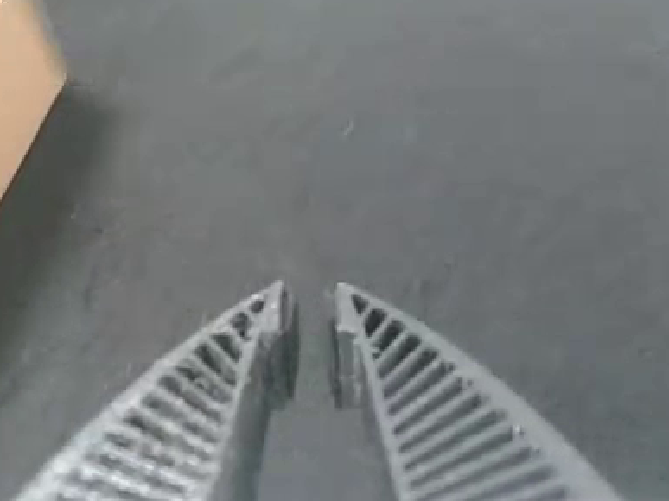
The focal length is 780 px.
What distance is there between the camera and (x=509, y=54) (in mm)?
297

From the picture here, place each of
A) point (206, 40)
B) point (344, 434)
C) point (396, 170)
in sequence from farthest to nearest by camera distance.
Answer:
point (206, 40)
point (396, 170)
point (344, 434)

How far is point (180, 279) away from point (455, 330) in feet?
0.28

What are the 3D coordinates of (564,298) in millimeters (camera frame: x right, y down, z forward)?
(67, 14, 228)

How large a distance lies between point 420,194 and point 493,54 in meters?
0.08

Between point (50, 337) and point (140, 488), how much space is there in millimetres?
150

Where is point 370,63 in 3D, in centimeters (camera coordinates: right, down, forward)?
(1.4, -7.3, 29.8)

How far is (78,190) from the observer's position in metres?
0.27

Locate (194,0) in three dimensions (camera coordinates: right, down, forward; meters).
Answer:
(-0.060, -0.107, 0.330)

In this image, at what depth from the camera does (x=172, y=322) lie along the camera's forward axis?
23.1 cm

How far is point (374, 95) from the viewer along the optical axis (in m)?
0.29

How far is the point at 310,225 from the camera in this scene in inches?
9.85

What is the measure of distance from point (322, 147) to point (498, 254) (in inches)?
2.90

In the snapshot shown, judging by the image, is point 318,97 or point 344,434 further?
point 318,97

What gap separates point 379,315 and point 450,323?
0.358ft

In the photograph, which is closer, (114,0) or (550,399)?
(550,399)

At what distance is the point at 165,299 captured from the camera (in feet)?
0.78

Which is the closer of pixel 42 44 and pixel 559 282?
pixel 559 282

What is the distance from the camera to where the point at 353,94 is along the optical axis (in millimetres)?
287

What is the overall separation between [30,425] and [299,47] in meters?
0.17

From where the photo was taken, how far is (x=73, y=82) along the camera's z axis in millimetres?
301

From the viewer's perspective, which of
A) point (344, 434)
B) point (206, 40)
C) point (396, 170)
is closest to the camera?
point (344, 434)

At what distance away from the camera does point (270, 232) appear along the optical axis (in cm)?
25.0
